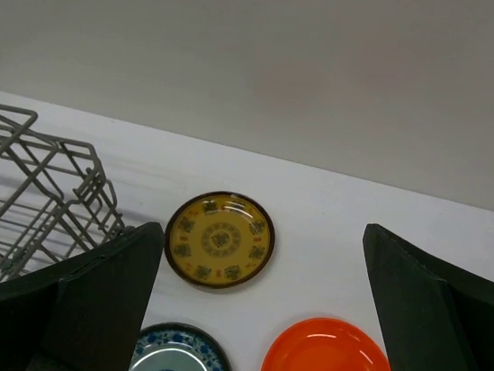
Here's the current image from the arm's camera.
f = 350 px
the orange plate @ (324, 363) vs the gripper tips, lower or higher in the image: lower
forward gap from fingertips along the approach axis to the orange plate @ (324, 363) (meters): 0.025
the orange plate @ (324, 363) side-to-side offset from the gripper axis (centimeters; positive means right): 6.2
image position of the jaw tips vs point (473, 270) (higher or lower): higher
